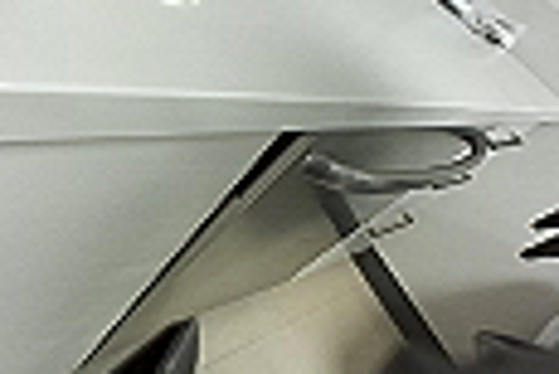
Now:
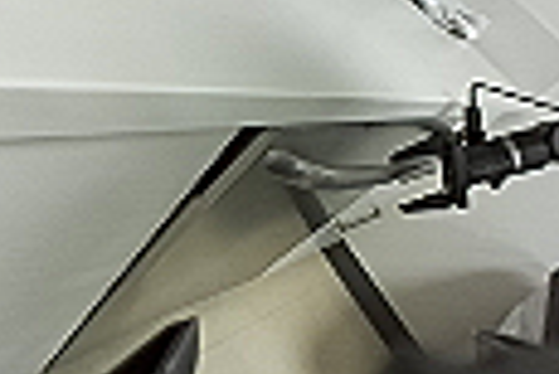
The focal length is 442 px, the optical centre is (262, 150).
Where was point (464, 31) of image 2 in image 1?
[497, 36]
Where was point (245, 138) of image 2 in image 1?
[284, 142]
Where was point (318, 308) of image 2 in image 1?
[346, 314]
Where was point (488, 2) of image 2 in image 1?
[525, 7]
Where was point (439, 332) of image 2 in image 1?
[471, 343]
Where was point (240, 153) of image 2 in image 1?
[278, 156]
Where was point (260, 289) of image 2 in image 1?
[289, 293]
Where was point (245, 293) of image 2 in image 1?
[274, 297]
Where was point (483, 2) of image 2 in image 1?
[519, 7]
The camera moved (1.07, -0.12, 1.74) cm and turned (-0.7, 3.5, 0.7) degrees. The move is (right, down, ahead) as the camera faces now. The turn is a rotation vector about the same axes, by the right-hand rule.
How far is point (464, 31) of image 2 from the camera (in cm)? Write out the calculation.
Same point in image 1: (497, 36)
Lens distortion: small
Corrected for the turn = (497, 36) rotated by (0.7, -3.5, -0.7) degrees = (463, 31)
Disparity in x = 463 - 464 = -1 px, too small to triangulate
Estimated depth ≈ 118.6 cm
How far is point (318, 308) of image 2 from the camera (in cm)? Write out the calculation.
Same point in image 1: (346, 314)
Lens distortion: small
Corrected for the turn = (346, 314) rotated by (0.7, -3.5, -0.7) degrees = (320, 305)
Disparity in y = 305 - 308 = -3 px, too small to triangulate
Estimated depth ≈ 150.8 cm
